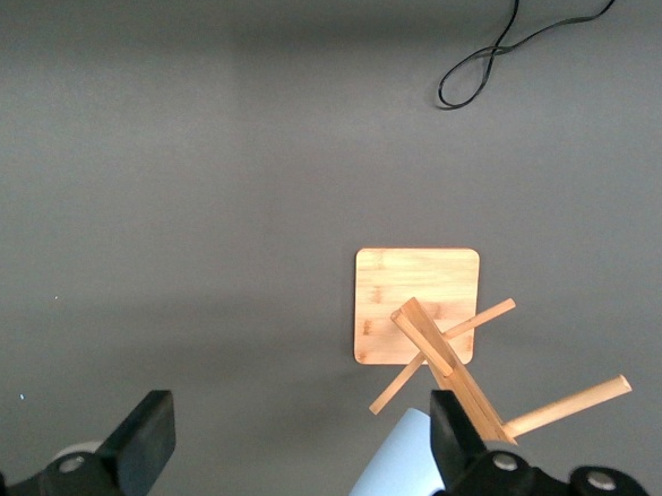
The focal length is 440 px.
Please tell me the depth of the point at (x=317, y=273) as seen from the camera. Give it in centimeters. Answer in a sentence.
Seen from the camera, the point at (x=317, y=273) lies at a depth of 58.2 centimeters.

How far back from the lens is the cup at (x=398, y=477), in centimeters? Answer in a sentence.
The photo places the cup at (x=398, y=477) at a depth of 30.6 centimeters.

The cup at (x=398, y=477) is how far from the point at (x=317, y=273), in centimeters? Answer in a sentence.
The distance separating the point at (x=317, y=273) and the cup at (x=398, y=477) is roughly 31.1 centimeters.

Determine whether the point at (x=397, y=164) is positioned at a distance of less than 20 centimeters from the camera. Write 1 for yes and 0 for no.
0

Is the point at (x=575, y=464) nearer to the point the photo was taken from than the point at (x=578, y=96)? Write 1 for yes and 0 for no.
0

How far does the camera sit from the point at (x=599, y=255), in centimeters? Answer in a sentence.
The point at (x=599, y=255) has a depth from the camera of 58.1 centimeters.

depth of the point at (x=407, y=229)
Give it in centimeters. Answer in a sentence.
The estimated depth of the point at (x=407, y=229) from the camera is 57.2 centimeters.

